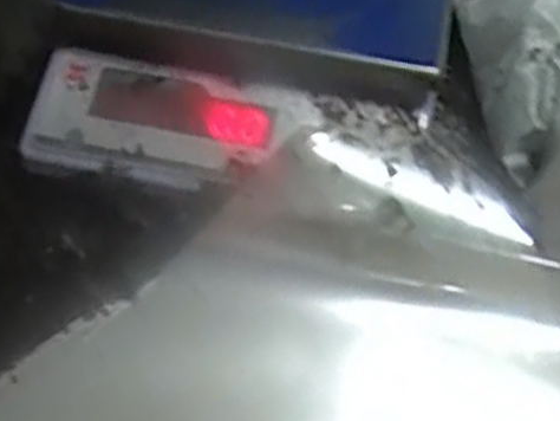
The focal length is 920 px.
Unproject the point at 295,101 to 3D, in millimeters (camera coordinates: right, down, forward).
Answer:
(11, -76, 639)

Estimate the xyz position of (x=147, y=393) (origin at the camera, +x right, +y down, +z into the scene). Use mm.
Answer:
(-81, 111, 563)

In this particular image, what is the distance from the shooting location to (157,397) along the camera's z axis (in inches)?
22.14

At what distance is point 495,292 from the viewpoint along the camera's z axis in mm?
599

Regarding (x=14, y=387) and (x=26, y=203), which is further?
(x=26, y=203)

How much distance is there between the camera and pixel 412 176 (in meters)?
0.604

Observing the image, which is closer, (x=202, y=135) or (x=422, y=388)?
(x=422, y=388)

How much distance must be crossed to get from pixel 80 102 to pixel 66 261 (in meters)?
0.115

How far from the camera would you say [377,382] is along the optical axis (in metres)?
0.567

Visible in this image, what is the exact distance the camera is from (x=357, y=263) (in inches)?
23.43

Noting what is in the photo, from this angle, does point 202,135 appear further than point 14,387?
Yes

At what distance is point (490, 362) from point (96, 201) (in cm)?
27.8

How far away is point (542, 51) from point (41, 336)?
411 mm

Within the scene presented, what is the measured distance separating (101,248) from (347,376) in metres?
0.182

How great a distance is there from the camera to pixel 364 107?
633 mm

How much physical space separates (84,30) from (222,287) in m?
0.211

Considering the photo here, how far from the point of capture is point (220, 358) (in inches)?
22.63

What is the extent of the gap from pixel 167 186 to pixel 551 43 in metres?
0.308

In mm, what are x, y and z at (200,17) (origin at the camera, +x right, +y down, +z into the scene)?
(-60, -145, 682)

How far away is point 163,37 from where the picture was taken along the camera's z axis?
0.642 m

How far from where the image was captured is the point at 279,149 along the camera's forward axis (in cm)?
60.2
